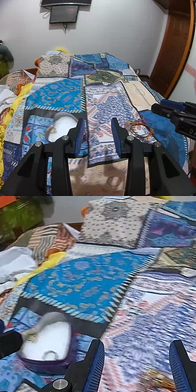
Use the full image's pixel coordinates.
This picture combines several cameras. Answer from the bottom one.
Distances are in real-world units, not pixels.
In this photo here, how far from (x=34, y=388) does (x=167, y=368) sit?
18.4 cm

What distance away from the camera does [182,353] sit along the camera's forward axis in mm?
93

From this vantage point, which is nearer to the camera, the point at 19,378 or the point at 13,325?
the point at 19,378

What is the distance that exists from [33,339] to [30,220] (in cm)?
159.9

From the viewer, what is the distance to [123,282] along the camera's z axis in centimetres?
38.9

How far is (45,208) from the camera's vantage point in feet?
5.82

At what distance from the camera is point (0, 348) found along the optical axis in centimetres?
14.1

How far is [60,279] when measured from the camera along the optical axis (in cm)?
42.3

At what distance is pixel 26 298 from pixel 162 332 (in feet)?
0.97

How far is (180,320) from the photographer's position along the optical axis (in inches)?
9.69

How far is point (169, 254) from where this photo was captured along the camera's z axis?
1.554 feet

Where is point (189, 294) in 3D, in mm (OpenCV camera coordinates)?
(140, 0, 286)

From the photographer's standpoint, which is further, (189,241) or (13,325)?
(189,241)

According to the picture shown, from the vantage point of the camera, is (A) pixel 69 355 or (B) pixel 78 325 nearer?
(A) pixel 69 355

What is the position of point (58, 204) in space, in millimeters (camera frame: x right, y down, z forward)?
(-384, -808, 1707)

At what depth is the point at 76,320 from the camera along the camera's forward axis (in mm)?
354

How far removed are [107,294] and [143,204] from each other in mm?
473

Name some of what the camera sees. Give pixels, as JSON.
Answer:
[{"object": "bracelets", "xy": [159, 382]}, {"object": "silver ring", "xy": [49, 355]}]
